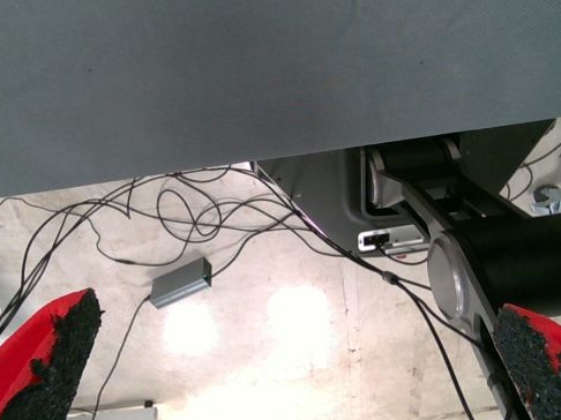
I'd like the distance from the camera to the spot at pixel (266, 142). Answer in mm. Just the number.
234
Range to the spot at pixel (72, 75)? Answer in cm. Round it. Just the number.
20
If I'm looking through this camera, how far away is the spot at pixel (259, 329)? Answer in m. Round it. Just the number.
1.66
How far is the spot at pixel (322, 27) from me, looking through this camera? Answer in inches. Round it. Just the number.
8
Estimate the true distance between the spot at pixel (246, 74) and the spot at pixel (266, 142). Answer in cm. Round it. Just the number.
4
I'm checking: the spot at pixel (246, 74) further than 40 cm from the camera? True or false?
false
